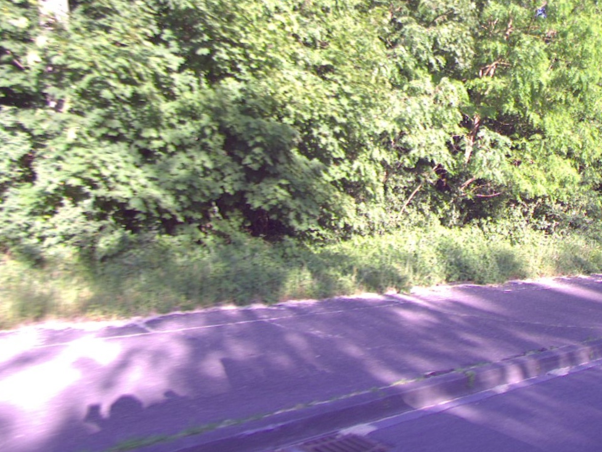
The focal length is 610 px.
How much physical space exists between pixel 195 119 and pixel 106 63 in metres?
1.41

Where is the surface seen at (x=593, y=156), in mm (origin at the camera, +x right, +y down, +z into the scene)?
(7624, -1751, 15220)

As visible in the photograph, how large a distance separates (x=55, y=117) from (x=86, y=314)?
8.75 ft

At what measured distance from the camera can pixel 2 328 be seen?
255 inches

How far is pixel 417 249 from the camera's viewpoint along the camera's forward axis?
1027 centimetres

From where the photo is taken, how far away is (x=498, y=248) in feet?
39.1

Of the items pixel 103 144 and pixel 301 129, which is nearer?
pixel 103 144

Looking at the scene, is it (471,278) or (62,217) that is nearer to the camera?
(62,217)

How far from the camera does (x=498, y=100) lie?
1228cm

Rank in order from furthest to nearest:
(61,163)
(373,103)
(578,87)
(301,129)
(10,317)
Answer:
(578,87) > (301,129) > (373,103) > (61,163) > (10,317)

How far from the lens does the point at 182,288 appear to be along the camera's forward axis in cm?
788

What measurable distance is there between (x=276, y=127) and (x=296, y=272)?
2.03 m

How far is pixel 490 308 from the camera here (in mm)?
8297

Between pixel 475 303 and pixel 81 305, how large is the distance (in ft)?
16.9

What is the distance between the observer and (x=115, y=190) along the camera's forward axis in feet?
27.0

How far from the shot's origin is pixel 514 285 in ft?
33.8

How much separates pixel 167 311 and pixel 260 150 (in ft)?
8.21

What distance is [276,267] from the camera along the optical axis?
880 centimetres

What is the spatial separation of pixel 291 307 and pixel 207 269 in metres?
1.21

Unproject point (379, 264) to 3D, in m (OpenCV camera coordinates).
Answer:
(1.25, 0.59, 9.51)

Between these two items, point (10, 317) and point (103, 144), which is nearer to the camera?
point (10, 317)

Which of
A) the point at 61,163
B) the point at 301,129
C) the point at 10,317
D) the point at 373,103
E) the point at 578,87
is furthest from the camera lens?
the point at 578,87

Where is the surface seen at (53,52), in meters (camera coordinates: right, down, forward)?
(-3.17, -2.17, 8.31)
